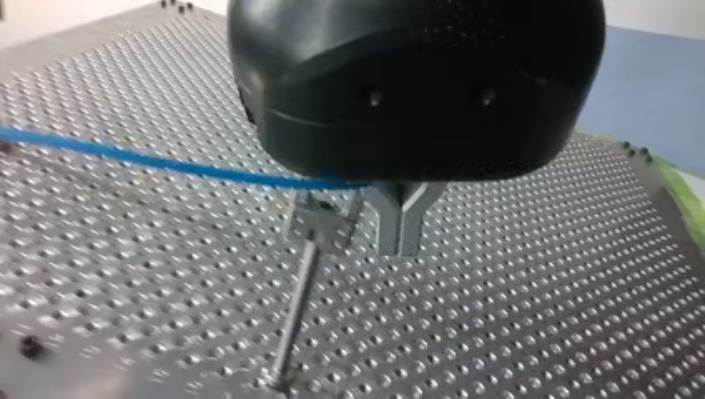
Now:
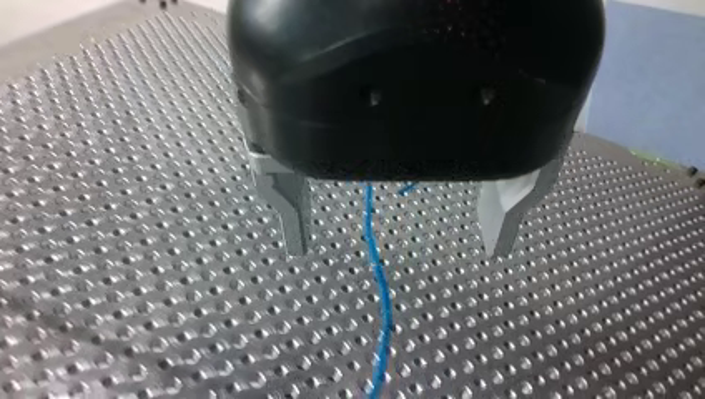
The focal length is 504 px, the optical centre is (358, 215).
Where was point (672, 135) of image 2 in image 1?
[609, 119]
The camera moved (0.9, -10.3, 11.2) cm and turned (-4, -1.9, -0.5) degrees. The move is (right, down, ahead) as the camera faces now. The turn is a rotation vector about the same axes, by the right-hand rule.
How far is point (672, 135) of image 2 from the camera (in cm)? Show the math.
Same point in image 1: (609, 119)
Lens distortion: small
Without the rotation = (609, 119) rotated by (4, 1.9, 0.5) degrees = (635, 82)
Parallax in y = 82 - 135 = -53 px
Pixels from centre = 82 - 215 = -133 px
Depth = (focal length * move down - pixels from centre * move ahead) / parallax = (504 * (-10.3) - (-133) * 11.2) / (-53) = (-5191.2 - (-1489.6)) / (-53) = -3701.6 / (-53) = 69.8 cm
